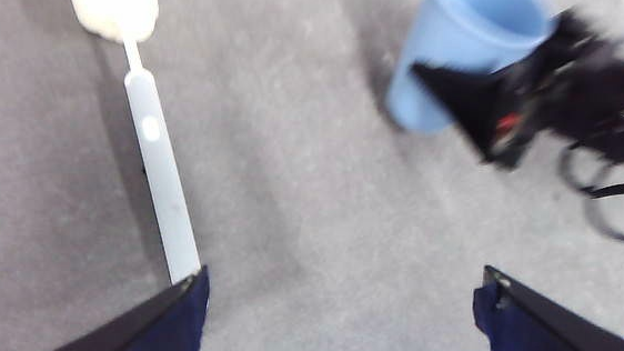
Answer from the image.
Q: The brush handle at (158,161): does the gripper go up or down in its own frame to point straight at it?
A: down
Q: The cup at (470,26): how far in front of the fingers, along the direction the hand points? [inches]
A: 8.8 in
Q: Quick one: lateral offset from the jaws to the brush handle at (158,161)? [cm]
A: left by 12.1 cm
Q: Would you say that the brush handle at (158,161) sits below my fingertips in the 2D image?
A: no
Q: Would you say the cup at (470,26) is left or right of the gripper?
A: right
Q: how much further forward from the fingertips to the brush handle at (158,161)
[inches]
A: 8.1 in
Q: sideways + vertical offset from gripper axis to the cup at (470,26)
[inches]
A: right by 3.0 in; up by 2.1 in
